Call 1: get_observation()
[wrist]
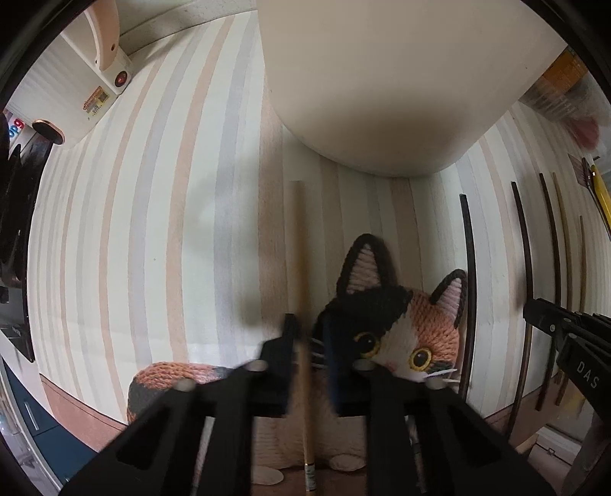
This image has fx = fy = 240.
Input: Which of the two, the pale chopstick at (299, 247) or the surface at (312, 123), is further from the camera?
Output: The pale chopstick at (299, 247)
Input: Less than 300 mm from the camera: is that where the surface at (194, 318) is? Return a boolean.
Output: True
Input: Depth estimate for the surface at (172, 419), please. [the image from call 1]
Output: About 48 mm
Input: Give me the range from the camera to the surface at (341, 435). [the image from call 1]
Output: About 112 mm
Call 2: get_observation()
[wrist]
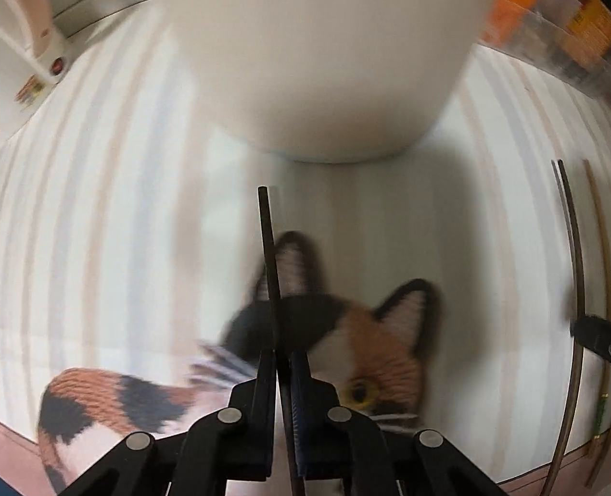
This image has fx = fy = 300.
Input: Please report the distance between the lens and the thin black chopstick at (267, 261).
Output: About 133 mm
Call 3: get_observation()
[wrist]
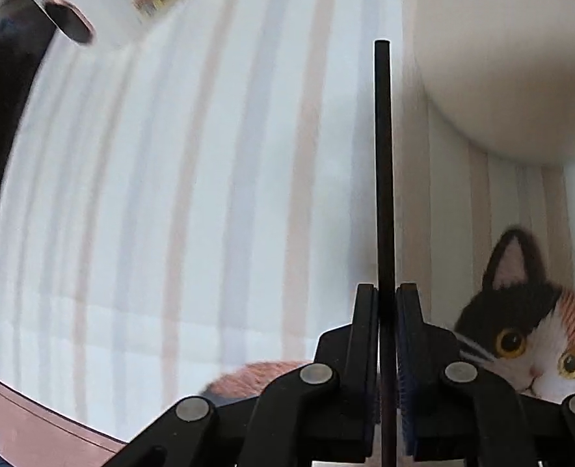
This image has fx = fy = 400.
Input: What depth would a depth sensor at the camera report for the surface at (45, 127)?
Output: About 310 mm
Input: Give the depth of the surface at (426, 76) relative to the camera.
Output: About 204 mm
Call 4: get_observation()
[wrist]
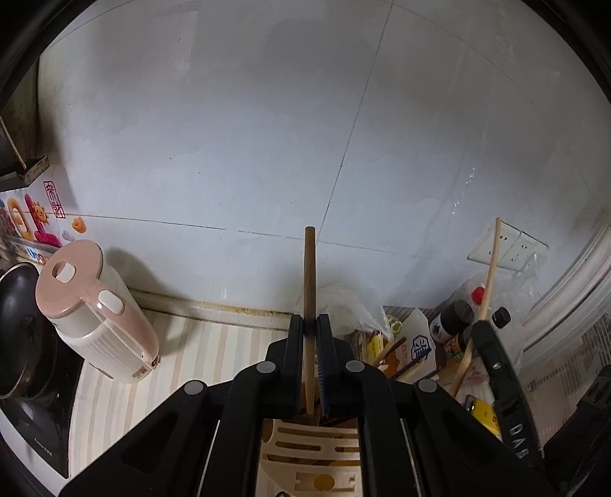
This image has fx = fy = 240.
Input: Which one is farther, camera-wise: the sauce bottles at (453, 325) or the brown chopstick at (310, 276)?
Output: The sauce bottles
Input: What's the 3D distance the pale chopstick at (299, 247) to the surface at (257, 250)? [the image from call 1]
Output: About 23 mm
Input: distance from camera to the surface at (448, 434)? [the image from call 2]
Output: About 111 mm
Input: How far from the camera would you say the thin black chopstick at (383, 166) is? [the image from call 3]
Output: About 128 mm
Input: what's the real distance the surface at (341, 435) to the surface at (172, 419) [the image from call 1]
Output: About 107 mm
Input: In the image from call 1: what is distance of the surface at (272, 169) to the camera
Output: About 130 mm
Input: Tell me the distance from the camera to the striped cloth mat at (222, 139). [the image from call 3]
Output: About 253 mm
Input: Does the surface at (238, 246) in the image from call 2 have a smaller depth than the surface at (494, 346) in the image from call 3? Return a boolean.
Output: True
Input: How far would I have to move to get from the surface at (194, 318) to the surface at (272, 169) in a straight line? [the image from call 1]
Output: About 99 mm
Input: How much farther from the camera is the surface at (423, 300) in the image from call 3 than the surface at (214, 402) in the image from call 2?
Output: 84 mm
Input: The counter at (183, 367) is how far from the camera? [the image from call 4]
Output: About 354 mm
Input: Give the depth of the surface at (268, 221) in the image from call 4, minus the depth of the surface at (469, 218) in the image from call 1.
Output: 157 mm
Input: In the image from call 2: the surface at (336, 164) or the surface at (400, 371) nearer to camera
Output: The surface at (400, 371)
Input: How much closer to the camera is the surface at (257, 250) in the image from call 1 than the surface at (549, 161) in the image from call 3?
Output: 60 mm
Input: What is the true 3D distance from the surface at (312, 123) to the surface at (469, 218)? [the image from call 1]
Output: About 114 mm
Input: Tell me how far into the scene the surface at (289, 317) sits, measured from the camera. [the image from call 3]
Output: About 219 mm
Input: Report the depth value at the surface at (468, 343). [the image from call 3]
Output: About 188 mm
